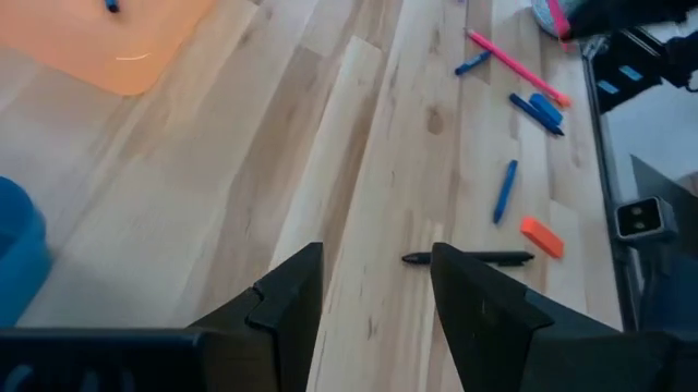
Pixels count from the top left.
which one's farther from the fingertips, the orange eraser seen at x=534, y=229 or the blue crayon seen at x=483, y=56?
Answer:
the blue crayon
To get to the blue crayon seen at x=483, y=56, what vertical direction in the photo does the blue pen seen at x=505, y=192 need to move in?
Answer:
up
To put the blue pen seen at x=505, y=192 at the orange bin seen at x=112, y=48, which way in the frame must it move? Answer with up or down.
Answer:
up
From the camera's view, compared with the orange eraser seen at x=534, y=229, is the orange bin seen at x=112, y=48 right or left?
Answer:
left
Versus the blue pen seen at x=505, y=192, is the orange bin seen at x=112, y=48 further right or further left in the image?
Answer:
left
